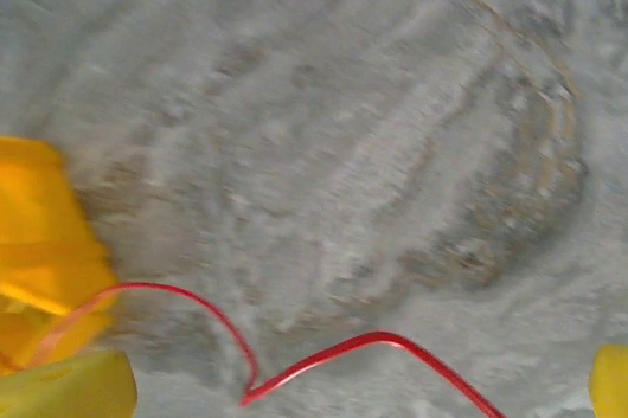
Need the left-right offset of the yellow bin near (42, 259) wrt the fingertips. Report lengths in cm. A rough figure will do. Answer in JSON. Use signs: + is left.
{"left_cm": 21}
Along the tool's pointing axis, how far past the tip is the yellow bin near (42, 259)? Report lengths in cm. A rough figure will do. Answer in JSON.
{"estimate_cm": 18}
